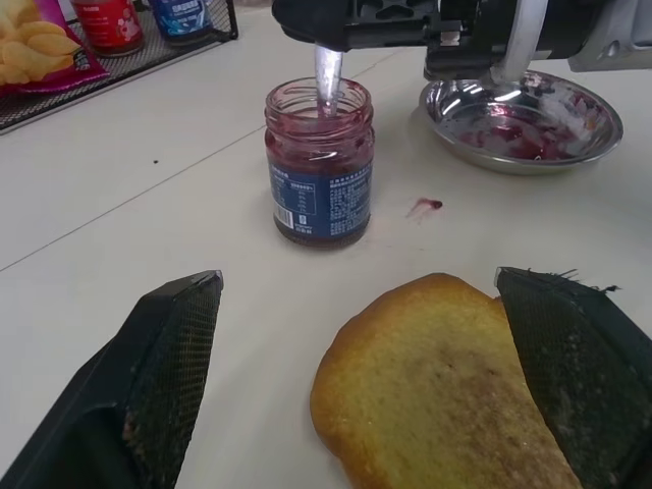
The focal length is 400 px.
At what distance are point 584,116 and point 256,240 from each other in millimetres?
261

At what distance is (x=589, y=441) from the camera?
69 mm

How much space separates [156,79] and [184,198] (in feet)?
0.630

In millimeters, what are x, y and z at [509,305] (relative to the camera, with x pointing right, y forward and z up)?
(44, 95, -13)

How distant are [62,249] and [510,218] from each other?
0.274 metres

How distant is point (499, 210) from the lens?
0.844 feet

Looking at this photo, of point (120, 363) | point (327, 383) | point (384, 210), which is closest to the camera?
point (120, 363)

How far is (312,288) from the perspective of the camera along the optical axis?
0.219 m

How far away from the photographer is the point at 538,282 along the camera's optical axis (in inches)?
3.25

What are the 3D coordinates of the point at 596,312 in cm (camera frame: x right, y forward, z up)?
(4.6, 6.8, -1.0)

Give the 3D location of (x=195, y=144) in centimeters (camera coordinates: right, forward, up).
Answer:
(-10.0, 31.5, 8.3)

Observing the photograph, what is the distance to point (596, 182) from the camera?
0.903ft

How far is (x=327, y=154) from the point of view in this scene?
185 mm

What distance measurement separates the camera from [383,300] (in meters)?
0.189

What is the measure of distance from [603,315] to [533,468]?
0.327ft

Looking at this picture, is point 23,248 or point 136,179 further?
point 136,179

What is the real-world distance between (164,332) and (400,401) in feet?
0.381

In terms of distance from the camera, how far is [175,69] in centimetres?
40.5

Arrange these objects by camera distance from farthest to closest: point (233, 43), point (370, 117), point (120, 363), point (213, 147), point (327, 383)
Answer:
point (233, 43) > point (213, 147) > point (370, 117) > point (327, 383) > point (120, 363)

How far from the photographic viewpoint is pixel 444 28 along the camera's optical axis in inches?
6.67

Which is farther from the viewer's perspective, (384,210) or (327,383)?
(384,210)

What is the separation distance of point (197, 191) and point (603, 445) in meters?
0.259
